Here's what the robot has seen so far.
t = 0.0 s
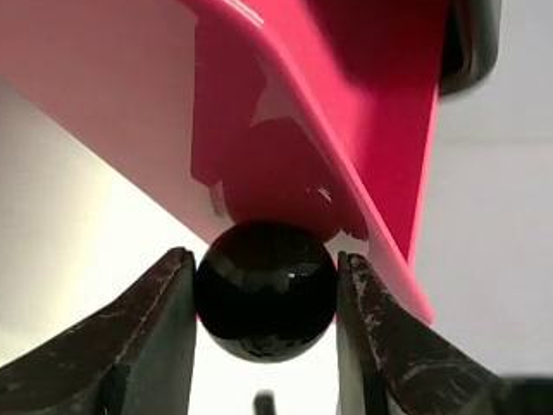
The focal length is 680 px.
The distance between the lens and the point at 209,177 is 13 centimeters.
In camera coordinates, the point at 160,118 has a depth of 12 centimeters.
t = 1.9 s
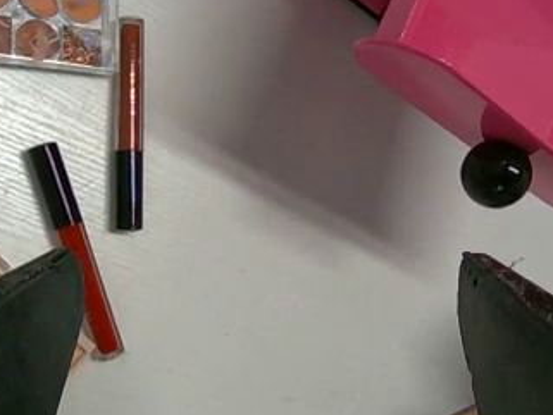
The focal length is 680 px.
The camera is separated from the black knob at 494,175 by 28 centimeters.
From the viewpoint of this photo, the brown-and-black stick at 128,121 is 33 centimeters away.
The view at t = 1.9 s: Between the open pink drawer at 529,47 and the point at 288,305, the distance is 19 centimeters.
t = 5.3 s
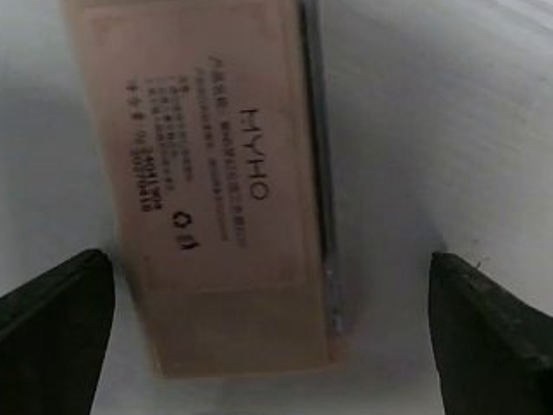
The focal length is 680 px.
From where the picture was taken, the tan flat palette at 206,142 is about 13 centimeters away.
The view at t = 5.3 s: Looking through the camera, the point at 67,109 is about 14 centimeters away.
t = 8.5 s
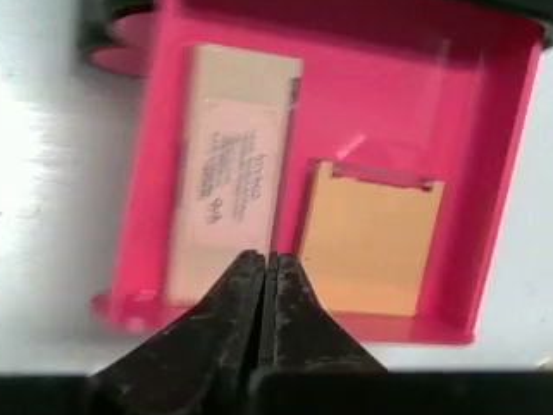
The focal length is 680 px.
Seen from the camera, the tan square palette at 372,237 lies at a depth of 31 centimeters.
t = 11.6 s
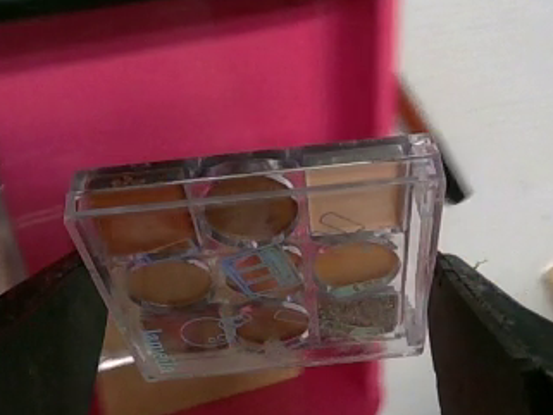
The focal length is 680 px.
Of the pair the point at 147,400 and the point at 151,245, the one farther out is the point at 147,400.
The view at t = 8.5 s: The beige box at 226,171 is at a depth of 27 centimeters.
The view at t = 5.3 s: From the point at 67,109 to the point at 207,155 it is 3 centimeters.
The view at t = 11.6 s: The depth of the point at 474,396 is 11 centimeters.
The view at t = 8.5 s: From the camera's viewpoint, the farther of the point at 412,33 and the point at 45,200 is the point at 45,200.
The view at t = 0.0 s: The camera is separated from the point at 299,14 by 20 centimeters.
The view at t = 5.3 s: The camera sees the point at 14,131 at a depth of 14 centimeters.
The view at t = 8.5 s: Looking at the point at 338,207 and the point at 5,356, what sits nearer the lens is the point at 338,207.
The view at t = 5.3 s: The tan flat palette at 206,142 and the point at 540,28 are 7 centimeters apart.
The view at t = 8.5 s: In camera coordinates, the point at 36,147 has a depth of 36 centimeters.
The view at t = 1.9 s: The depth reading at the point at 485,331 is 13 centimeters.
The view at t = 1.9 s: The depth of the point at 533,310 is 10 centimeters.
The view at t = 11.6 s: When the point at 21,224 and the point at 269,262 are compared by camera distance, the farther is the point at 21,224.
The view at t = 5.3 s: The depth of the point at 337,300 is 15 centimeters.
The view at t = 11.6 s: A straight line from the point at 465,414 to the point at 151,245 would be 6 centimeters long.
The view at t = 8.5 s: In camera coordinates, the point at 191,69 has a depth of 26 centimeters.
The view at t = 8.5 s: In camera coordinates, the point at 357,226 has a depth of 30 centimeters.
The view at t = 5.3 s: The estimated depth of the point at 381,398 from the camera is 17 centimeters.
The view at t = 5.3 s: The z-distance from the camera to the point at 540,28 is 12 centimeters.
